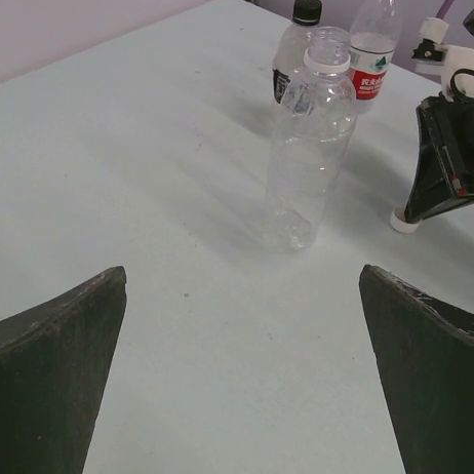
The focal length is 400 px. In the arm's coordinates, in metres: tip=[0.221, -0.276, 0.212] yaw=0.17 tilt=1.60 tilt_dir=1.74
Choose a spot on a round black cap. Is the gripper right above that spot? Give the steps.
Round black cap: at (307, 14)
Spot straight below the gripper: (235, 430)
Offset right in the picture ≈ 0.067 m
Offset up in the picture ≈ 0.360 m
Picture right, in the arm's axes = (cos(yaw), sin(yaw)) = (cos(0.17), sin(0.17)) = (0.986, 0.169)
Picture up, in the arm's axes = (-sin(yaw), cos(yaw)) = (-0.169, 0.986)
Move = offset right × picture right + offset up × picture up = 0.067 × (0.986, 0.169) + 0.360 × (-0.169, 0.986) = (0.005, 0.366) m
Goal = tip + move = (0.221, -0.276) + (0.005, 0.366) = (0.226, 0.090) m
Distance to move = √(0.005² + 0.366²) = 0.366 m
Lined up (within 0.02 m)? 0.366 ≥ 0.02, so no
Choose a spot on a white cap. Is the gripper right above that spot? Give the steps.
White cap: at (398, 222)
Spot straight below the gripper: (235, 430)
Offset right in the picture ≈ 0.169 m
Offset up in the picture ≈ 0.201 m
Picture right, in the arm's axes = (cos(yaw), sin(yaw)) = (cos(0.17), sin(0.17)) = (0.986, 0.169)
Picture up, in the arm's axes = (-sin(yaw), cos(yaw)) = (-0.169, 0.986)
Move = offset right × picture right + offset up × picture up = 0.169 × (0.986, 0.169) + 0.201 × (-0.169, 0.986) = (0.133, 0.227) m
Goal = tip + move = (0.221, -0.276) + (0.133, 0.227) = (0.354, -0.049) m
Distance to move = √(0.133² + 0.227²) = 0.263 m
Lined up (within 0.02 m)? 0.263 ≥ 0.02, so no
